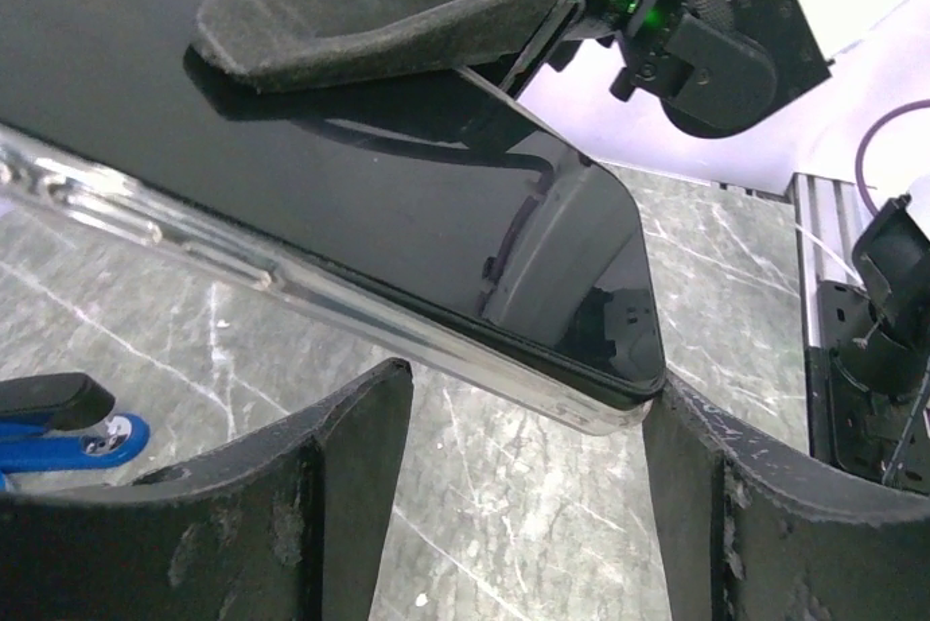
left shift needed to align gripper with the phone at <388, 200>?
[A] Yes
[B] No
[A] Yes
